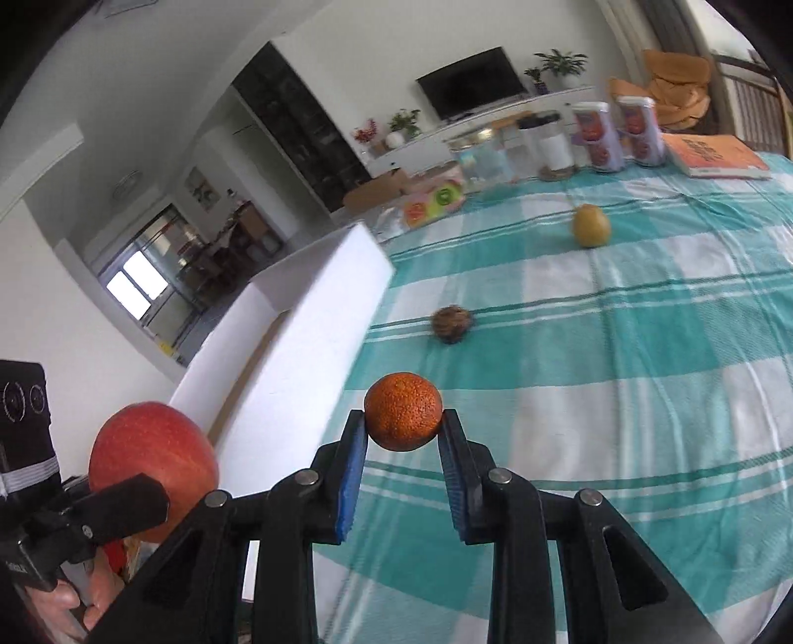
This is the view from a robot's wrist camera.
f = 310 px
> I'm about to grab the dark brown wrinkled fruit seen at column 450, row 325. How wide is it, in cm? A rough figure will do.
Around 4 centimetres
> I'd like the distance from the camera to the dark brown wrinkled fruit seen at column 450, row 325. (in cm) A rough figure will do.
Around 29 centimetres
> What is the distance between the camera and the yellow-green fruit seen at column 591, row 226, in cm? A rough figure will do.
Around 26 centimetres
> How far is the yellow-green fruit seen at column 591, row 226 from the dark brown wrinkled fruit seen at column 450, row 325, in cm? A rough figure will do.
Around 19 centimetres
